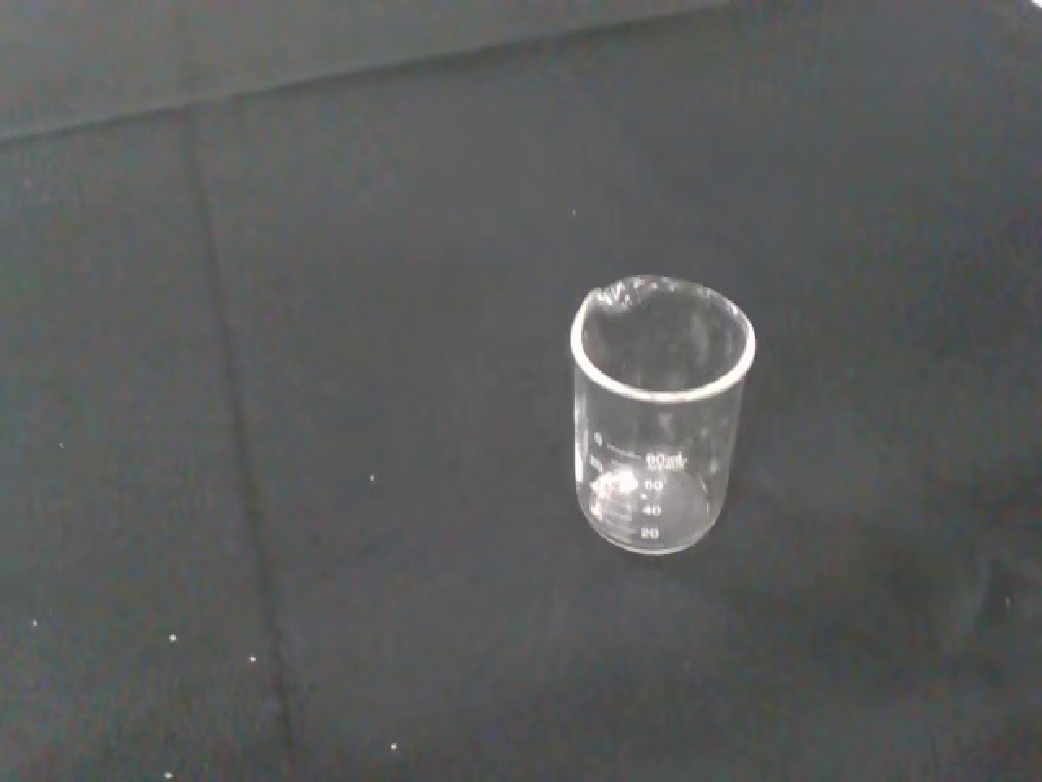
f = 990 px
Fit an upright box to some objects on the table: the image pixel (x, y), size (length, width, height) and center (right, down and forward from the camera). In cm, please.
1. clear glass beaker: [661, 364], [5.0, 4.9, 7.7], [4.2, 1.0, 31.3] cm

